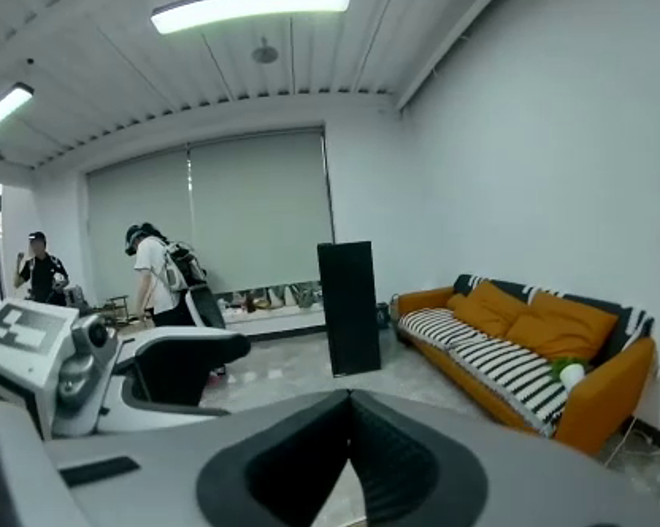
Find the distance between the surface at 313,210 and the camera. 3.06 m
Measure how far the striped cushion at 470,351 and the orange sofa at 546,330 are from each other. 0.44 m
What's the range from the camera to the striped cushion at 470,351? 1.20 m
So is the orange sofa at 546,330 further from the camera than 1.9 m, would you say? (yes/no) no
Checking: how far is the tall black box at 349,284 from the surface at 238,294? 1.82 m
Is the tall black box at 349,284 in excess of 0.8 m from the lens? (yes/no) yes
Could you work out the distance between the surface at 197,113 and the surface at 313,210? 1.97 m
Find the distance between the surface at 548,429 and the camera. 0.55 m
